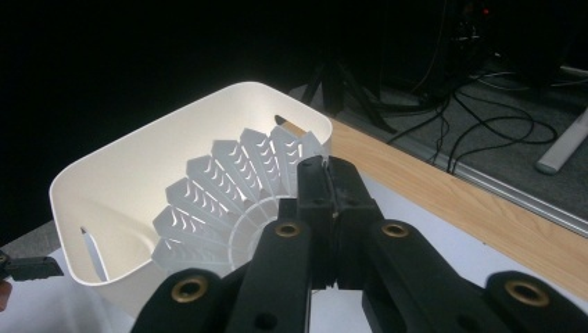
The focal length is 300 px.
Input: distance from camera to pixel 185,53?
Output: 119.0 centimetres.
Input: If I'm looking through this camera, how far away is pixel 538,158?
Output: 124.5 centimetres.
Input: Check whether the distance from the camera to pixel 422,217 exceeds 60 centimetres. (Y/N)
Output: N.
